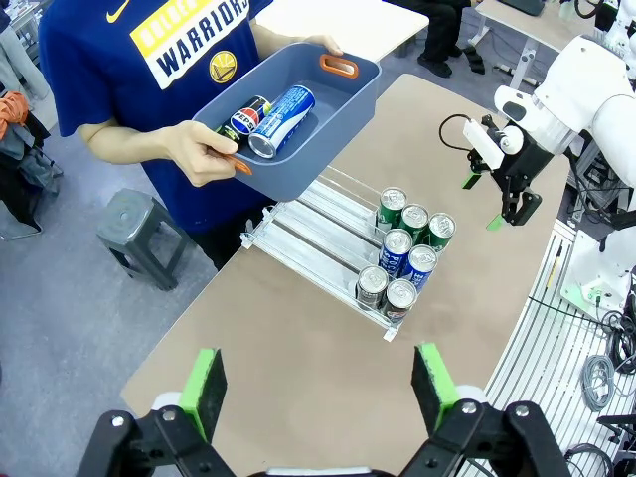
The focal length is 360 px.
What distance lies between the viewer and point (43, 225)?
1.879 m

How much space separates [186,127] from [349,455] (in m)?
0.615

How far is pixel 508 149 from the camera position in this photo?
0.427 metres

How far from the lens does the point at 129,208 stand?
1410 mm

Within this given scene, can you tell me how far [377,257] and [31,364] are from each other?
1.986 meters

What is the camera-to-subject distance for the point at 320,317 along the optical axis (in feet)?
2.306

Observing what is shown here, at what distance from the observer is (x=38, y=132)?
167.3 centimetres

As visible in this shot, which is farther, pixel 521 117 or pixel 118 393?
pixel 118 393

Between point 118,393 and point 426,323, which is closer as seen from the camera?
point 426,323

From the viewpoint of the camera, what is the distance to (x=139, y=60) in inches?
17.48

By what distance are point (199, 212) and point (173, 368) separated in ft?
1.150

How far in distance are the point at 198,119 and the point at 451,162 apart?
0.636m

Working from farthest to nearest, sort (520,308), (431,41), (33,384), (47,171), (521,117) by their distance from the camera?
1. (431,41)
2. (47,171)
3. (33,384)
4. (520,308)
5. (521,117)

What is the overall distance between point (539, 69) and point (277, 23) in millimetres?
2485

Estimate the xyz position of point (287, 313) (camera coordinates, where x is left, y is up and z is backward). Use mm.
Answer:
(64, -146, -708)

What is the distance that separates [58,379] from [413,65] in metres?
3.101

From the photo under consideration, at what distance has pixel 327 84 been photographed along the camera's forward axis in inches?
24.36

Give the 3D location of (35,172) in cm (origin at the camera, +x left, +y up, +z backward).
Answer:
(180.9, 43.5, -173.6)

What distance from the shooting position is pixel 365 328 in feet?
2.260

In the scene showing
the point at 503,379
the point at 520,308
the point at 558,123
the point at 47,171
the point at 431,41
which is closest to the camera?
the point at 558,123

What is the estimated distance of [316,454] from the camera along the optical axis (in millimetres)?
581

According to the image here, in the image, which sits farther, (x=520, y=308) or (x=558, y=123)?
(x=520, y=308)

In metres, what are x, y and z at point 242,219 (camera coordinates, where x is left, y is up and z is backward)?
(0.199, 0.056, -0.915)
